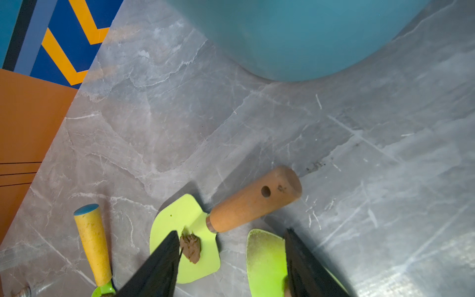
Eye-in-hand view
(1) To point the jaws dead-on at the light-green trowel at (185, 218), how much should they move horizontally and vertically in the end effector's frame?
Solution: 5.0 cm to the left, 5.3 cm down
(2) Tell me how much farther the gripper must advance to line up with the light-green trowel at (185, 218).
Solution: approx. 6.0 cm
